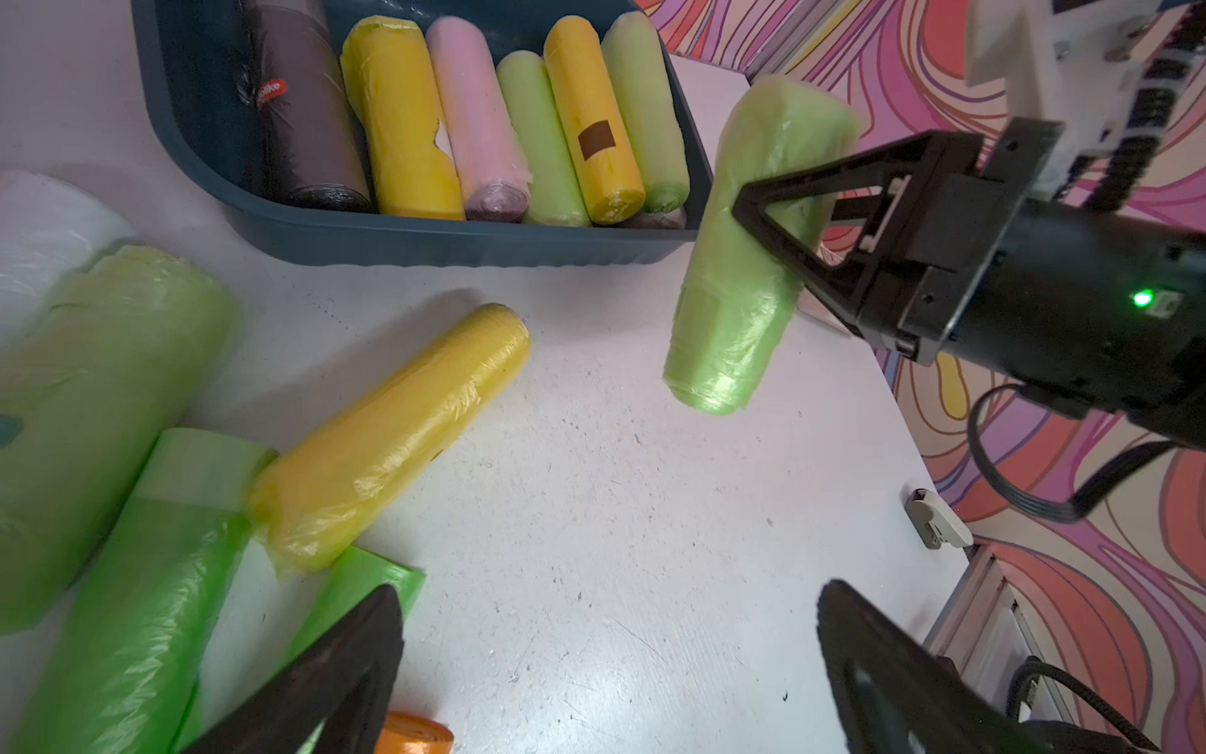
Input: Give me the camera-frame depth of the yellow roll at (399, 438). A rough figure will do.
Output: roughly 20 cm
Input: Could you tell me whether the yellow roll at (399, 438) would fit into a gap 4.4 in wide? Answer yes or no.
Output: yes
